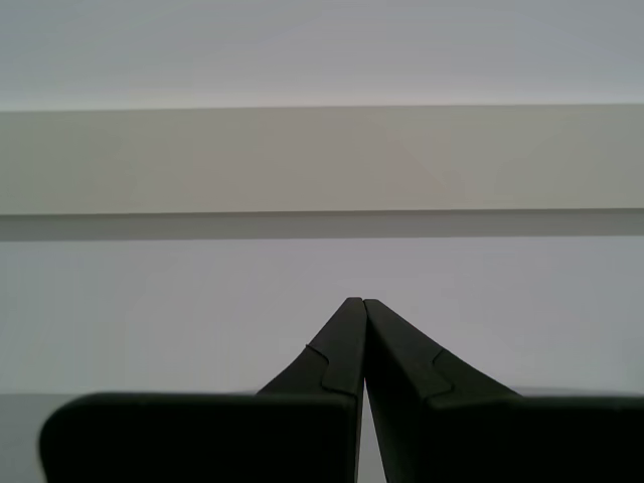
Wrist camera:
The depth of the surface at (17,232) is 0.430 m.
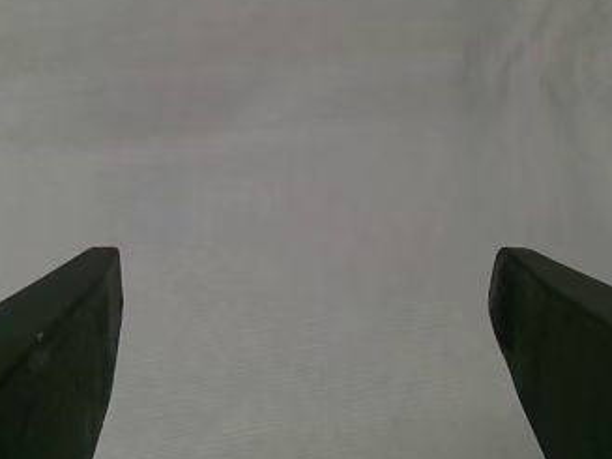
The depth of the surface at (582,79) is 0.260 m.
